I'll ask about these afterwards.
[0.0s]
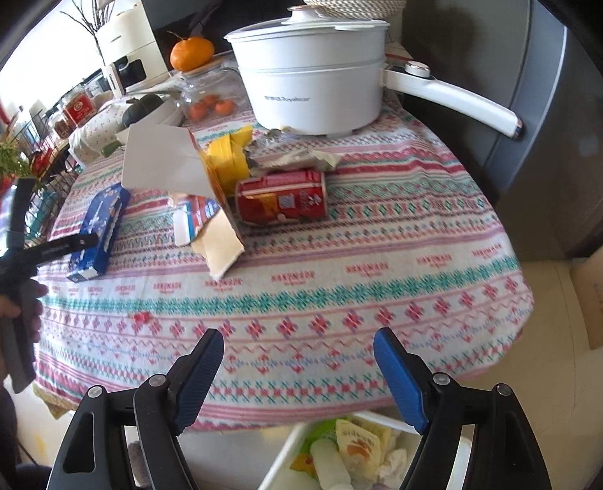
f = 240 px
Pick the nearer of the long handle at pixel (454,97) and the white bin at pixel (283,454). The white bin, by the look of it.
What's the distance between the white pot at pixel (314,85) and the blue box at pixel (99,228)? I'd say 0.355 m.
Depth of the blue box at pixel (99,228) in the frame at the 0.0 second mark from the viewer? Somewhere near 0.263 m.
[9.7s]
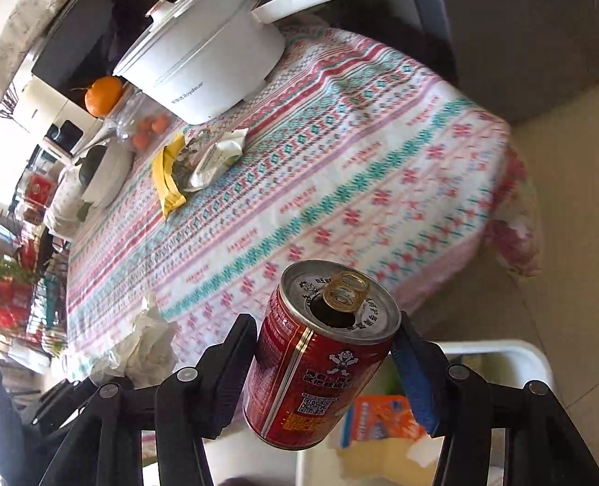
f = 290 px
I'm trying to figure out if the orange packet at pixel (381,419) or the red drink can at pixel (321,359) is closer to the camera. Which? The red drink can is nearer the lens.
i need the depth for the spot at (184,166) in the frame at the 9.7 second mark 0.348 m or so.
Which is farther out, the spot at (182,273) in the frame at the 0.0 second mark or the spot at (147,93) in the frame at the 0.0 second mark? The spot at (147,93) in the frame at the 0.0 second mark is the farther one.
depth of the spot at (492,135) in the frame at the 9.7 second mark Maybe 0.160 m.
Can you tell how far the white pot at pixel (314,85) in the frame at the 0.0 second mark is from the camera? Looks like 0.246 m.
